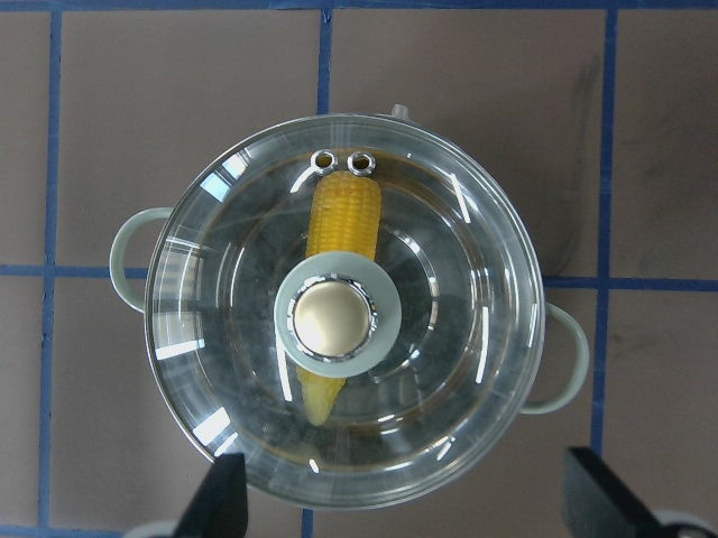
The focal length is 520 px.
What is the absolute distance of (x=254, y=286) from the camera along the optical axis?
36.8cm

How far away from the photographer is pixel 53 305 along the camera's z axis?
1.501 ft

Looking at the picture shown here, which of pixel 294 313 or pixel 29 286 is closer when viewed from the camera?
pixel 294 313

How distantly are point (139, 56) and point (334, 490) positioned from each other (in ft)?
1.28

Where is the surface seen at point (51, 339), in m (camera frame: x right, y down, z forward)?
(-0.279, 0.065, 0.458)

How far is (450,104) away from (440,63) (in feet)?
0.12

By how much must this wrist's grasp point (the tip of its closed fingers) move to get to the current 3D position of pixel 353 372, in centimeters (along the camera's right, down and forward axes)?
(-1.7, -0.5, 10.6)

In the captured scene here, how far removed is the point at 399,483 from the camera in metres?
0.32

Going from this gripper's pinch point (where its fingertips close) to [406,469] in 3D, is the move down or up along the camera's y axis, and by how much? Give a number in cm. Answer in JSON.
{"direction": "down", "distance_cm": 6.7}

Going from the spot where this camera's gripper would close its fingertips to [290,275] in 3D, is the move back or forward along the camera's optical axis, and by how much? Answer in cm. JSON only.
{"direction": "forward", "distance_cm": 11.5}

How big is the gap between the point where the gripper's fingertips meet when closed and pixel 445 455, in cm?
17.0

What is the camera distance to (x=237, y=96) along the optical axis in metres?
0.45

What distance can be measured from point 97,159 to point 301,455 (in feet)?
1.03

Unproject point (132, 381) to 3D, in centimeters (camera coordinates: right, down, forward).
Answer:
(-20.4, 10.2, 45.4)

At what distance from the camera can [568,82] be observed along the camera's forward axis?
43.3cm

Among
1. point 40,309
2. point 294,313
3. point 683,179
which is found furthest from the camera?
point 40,309

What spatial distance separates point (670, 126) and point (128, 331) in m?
0.49

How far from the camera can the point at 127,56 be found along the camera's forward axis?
452 millimetres

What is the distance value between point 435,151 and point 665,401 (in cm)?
30.2

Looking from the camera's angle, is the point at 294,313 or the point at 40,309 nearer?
the point at 294,313

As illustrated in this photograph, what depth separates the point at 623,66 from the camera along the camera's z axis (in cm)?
43.1

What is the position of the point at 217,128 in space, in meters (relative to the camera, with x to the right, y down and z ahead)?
(-0.129, -0.119, 0.449)

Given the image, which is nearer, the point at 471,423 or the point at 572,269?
the point at 471,423

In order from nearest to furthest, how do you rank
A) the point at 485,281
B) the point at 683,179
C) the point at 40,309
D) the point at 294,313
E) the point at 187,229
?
the point at 294,313 < the point at 187,229 < the point at 485,281 < the point at 683,179 < the point at 40,309

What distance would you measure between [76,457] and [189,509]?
0.42 m

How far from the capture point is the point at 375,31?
0.44 metres

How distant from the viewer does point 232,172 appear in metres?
0.31
